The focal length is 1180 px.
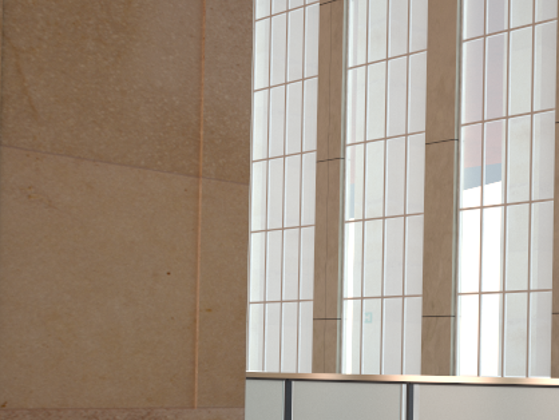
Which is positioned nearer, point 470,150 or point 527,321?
point 527,321

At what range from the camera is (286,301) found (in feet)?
89.1

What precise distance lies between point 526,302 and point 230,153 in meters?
12.1

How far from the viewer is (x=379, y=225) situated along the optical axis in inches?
991

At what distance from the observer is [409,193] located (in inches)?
967

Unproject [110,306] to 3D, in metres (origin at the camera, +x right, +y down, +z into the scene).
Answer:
(-1.42, 0.83, 10.16)

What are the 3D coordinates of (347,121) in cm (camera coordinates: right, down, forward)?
(149, -192, 2625)

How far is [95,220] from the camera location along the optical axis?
10152mm

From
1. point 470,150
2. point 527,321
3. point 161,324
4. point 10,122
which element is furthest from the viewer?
point 470,150

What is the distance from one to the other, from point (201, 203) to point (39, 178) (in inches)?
61.7

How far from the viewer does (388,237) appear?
81.7 ft

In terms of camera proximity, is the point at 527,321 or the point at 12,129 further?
the point at 527,321

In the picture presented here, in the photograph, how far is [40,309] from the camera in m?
9.74

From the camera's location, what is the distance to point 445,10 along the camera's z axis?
24.1 metres

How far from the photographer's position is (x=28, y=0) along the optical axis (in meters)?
9.96

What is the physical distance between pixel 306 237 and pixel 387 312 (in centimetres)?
313

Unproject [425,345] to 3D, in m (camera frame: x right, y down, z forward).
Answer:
(2.93, 2.71, 23.54)

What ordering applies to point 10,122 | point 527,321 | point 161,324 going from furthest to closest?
1. point 527,321
2. point 161,324
3. point 10,122

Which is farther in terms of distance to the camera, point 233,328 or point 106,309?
point 233,328

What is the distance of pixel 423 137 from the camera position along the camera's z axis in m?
24.4

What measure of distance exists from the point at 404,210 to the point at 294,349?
14.7 feet

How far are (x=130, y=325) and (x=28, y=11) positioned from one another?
2.66 metres

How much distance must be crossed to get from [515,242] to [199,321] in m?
12.7
